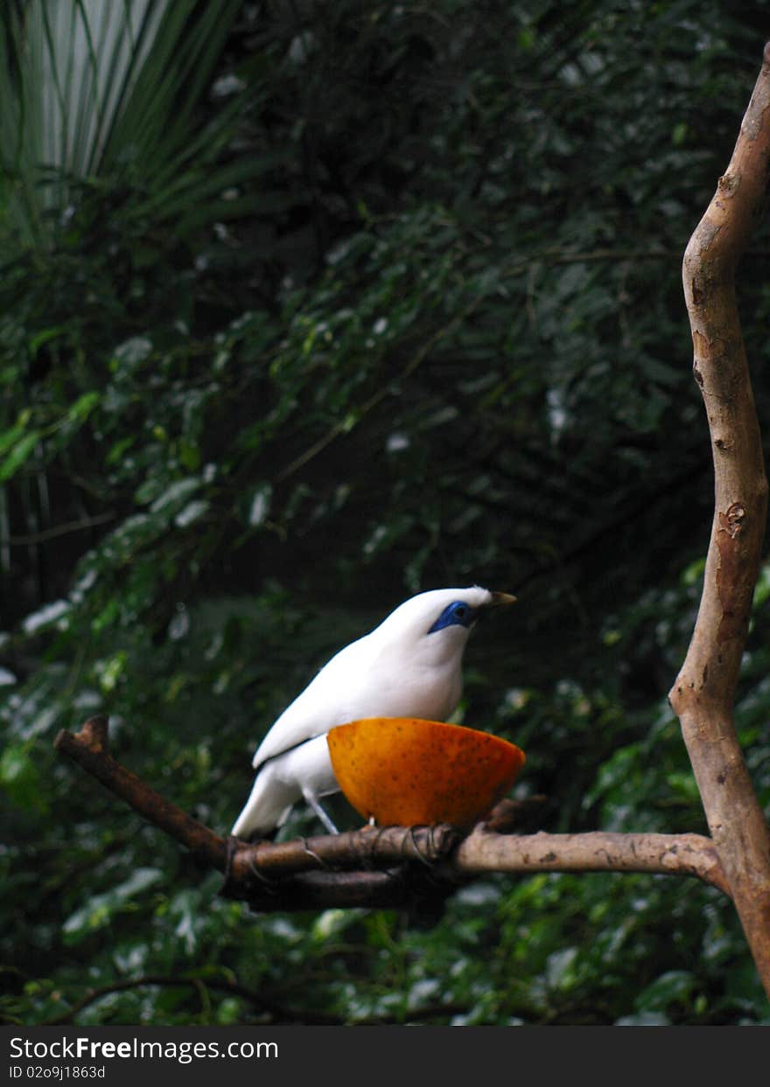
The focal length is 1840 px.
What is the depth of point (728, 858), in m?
0.977
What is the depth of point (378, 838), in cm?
114.0
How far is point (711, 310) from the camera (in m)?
0.973
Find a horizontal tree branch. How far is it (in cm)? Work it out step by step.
Pixel: (386, 846)
Edges: (54, 743), (724, 880)
Size in pixels = sqrt((724 - 54)**2 + (880 - 743)**2) = 684 px
Real size ~ 43.0 cm
Distance from the camera = focal length * real size / size in pixels = 1840 * 43.0 / 684 = 115.7 cm
